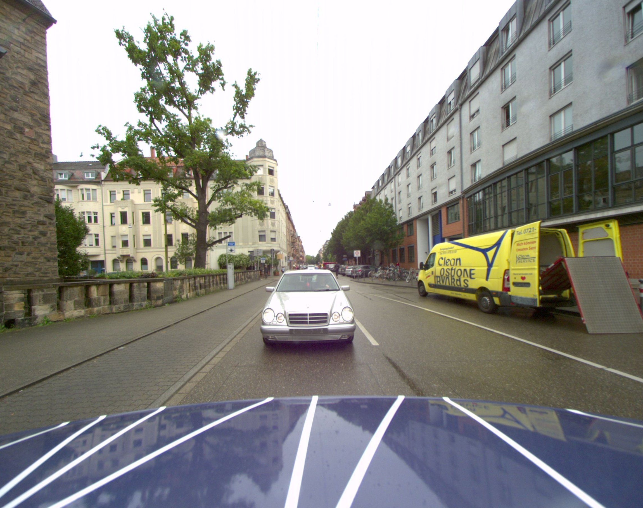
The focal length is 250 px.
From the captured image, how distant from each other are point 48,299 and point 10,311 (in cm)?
70

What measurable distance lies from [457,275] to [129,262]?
47.0 meters

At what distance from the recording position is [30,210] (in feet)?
28.6

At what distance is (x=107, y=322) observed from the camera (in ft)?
24.4

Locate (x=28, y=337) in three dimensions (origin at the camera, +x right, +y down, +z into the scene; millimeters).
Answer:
(-6990, 1997, 5787)

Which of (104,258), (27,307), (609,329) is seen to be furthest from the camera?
(104,258)

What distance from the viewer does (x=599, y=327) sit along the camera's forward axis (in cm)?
533

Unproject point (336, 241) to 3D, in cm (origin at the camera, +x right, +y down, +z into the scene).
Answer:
(359, -279, 5998)

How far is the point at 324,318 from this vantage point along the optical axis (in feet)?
14.2

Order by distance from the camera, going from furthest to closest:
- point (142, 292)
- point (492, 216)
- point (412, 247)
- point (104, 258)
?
point (104, 258) > point (412, 247) > point (492, 216) > point (142, 292)

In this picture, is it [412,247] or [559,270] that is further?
[412,247]

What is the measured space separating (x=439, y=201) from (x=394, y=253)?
16.7 metres

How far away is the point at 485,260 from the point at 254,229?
118ft

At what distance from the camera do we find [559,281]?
6350mm

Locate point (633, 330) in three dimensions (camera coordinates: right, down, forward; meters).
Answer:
(6.48, 1.59, 5.34)

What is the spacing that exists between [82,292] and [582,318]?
12.8m

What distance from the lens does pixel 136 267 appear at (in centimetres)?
3970

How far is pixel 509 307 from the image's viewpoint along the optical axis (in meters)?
6.78

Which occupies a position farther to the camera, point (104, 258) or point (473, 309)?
point (104, 258)

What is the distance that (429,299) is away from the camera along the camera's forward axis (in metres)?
11.7

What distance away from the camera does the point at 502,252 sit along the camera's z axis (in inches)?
283

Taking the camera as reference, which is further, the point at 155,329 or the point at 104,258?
the point at 104,258

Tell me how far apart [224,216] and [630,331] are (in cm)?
2510
